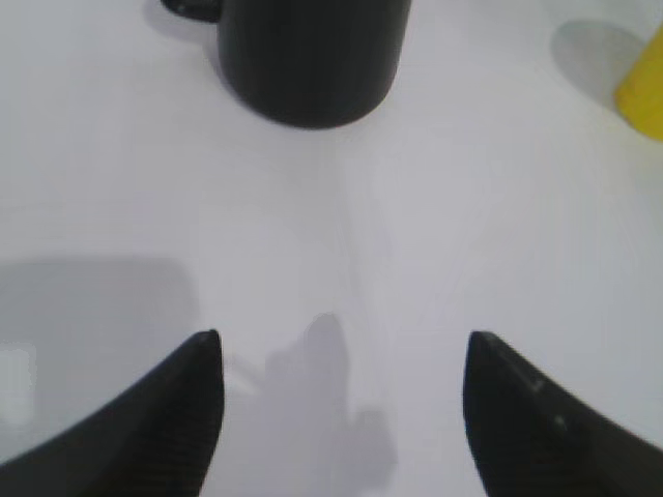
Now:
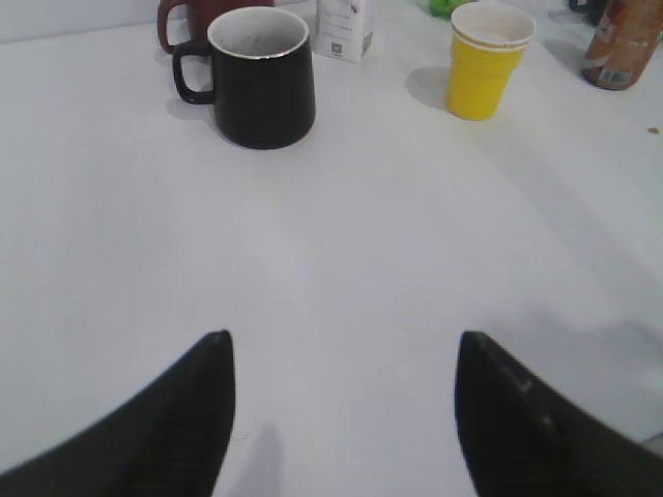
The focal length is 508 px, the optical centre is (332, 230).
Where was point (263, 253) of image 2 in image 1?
[249, 362]
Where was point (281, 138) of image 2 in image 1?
[327, 116]
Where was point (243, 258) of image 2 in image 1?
hidden
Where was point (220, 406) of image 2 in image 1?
on the gripper
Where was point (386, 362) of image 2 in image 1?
out of view
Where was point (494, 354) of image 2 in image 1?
on the gripper
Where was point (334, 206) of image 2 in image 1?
[395, 278]
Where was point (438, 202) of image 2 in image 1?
[582, 308]
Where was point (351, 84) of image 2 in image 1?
[462, 24]
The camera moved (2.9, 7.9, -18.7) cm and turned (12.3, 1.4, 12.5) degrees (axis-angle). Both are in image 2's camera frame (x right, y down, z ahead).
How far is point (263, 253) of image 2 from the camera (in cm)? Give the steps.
Same point in image 1: (249, 362)
Lens distortion: small
With the camera's turn undone = (249, 362) rotated by (-12.3, -1.4, -12.5) degrees = (274, 506)
Disparity in y = 506 - 253 = 253 px
Pixels from centre = 506 - 230 = 276 px
Depth = (focal length × move down - pixels from centre × move ahead) / disparity = (508 × 7.9 - 276 × (-18.7)) / 253 = (4013.2 - (-5161.2)) / 253 = 9174.4 / 253 = 36.3 cm
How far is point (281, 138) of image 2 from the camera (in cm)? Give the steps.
Same point in image 1: (327, 116)
Lens distortion: small
With the camera's turn undone = (327, 116) rotated by (-12.3, -1.4, -12.5) degrees = (303, 231)
Disparity in y = 231 - 138 = 93 px
Pixels from centre = 231 - 230 = 1 px
Depth = (focal length × move down - pixels from centre × move ahead) / disparity = (508 × 7.9 - 1 × (-18.7)) / 93 = (4013.2 - (-18.7)) / 93 = 4031.9 / 93 = 43.4 cm
